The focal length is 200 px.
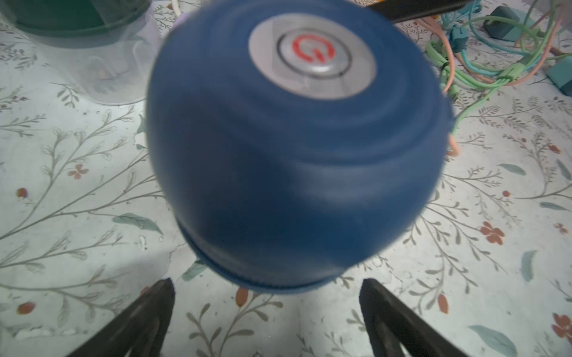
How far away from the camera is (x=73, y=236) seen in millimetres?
122

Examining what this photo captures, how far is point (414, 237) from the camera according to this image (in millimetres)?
145

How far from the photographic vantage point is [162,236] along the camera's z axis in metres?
0.127

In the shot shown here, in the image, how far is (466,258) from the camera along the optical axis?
0.142 m

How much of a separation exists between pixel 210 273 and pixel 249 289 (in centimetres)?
2.8

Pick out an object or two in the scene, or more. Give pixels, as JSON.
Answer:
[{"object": "navy blue grinder", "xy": [294, 154]}]

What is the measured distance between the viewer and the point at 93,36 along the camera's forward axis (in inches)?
4.56

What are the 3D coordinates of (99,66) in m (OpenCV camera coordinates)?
(-0.116, -0.070, 0.136)

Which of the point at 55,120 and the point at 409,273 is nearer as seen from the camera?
the point at 409,273

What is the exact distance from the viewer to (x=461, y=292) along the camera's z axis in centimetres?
13.1

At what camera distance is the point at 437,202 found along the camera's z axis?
0.160 m

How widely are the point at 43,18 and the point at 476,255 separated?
0.301 meters

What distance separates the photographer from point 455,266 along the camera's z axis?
139mm

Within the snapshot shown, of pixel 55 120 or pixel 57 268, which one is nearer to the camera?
pixel 57 268

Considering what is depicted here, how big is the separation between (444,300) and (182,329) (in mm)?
160

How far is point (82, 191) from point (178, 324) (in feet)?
0.343

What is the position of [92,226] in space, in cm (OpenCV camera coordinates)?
(-11.2, 2.9, 12.5)
